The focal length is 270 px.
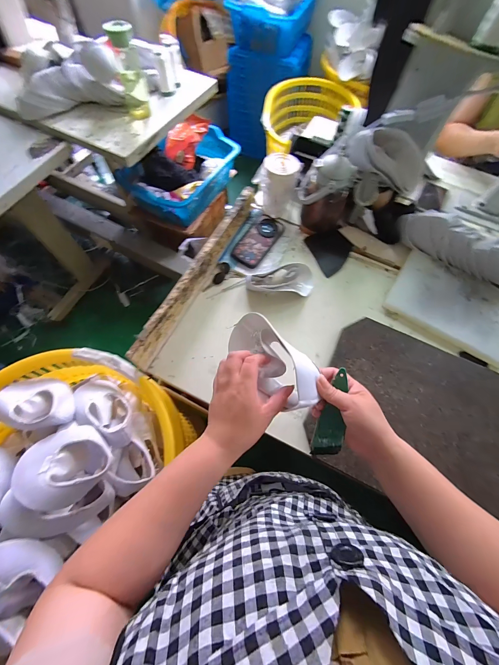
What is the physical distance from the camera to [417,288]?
0.668 metres

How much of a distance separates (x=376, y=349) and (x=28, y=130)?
144.4cm

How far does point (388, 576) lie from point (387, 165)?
0.727 meters

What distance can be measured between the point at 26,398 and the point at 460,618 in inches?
27.44

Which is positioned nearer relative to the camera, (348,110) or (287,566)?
(287,566)

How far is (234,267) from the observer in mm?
707

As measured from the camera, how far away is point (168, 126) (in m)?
0.957

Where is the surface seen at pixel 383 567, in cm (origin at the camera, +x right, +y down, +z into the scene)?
(9.9, 17.4, 20.0)

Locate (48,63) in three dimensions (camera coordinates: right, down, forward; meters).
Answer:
(-0.652, -0.875, 0.875)

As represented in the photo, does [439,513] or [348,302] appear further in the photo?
[348,302]

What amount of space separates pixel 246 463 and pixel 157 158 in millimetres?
1336

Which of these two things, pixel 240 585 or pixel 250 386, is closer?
pixel 240 585

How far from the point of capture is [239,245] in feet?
2.369

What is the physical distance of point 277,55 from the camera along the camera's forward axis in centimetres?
140.3

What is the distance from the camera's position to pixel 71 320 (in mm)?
1495

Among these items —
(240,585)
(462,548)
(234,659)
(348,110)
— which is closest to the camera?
(234,659)

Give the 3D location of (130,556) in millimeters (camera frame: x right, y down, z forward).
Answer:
(-124, 233, 282)

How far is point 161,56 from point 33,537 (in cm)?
130.5

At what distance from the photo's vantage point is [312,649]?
0.158 metres

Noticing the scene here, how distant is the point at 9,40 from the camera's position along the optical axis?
1002 millimetres

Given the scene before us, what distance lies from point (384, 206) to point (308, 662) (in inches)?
33.45

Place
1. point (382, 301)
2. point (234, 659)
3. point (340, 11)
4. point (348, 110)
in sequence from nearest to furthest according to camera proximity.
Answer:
1. point (234, 659)
2. point (382, 301)
3. point (348, 110)
4. point (340, 11)

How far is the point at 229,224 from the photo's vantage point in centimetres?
66.4
